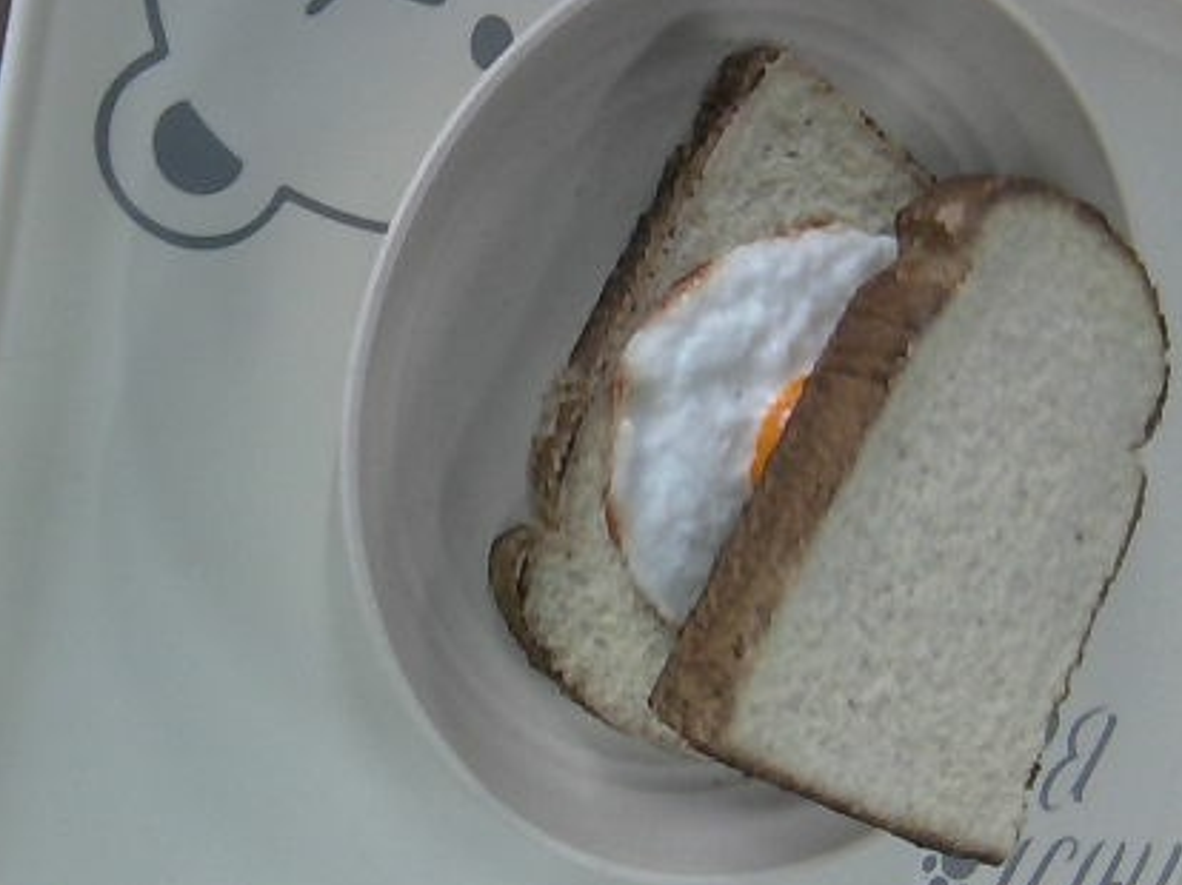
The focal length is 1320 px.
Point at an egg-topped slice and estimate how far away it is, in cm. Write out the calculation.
Location: (732, 429)
Endpoints: (620, 540), (800, 232)
Size in pixels = sqrt((800 - 620)**2 + (540 - 232)**2) = 357 px
True size ~ 6.8 cm
Depth = focal length * true size / size in pixels = 1320 * 6.8 / 357 = 25.1 cm
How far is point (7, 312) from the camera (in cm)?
22.9
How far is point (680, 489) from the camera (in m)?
0.253
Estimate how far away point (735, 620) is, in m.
0.242
